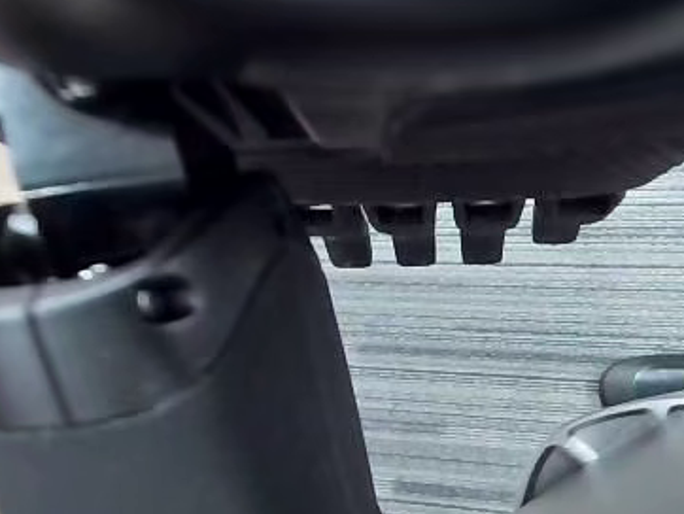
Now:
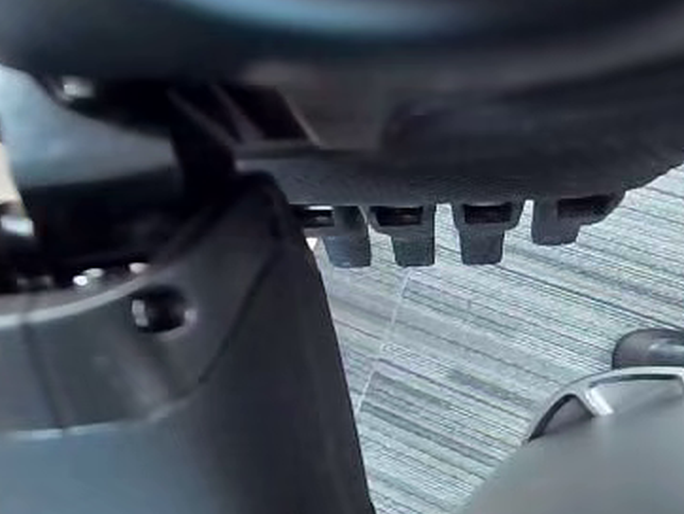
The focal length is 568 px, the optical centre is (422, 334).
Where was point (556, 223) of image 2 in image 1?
on the gripper
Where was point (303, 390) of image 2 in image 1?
on the gripper
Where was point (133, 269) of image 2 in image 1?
on the gripper
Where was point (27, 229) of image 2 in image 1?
on the gripper
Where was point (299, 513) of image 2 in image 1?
on the gripper
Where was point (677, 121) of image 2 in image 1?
on the gripper
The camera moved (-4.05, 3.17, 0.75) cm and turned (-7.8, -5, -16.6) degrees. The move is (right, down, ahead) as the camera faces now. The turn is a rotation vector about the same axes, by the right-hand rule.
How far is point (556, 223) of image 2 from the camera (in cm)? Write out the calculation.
Same point in image 1: it moves with the camera, so can't triangulate
Depth by eye ≈ 10.0 cm
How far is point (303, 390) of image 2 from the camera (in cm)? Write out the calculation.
Same point in image 1: it moves with the camera, so can't triangulate
Depth by eye ≈ 6.1 cm
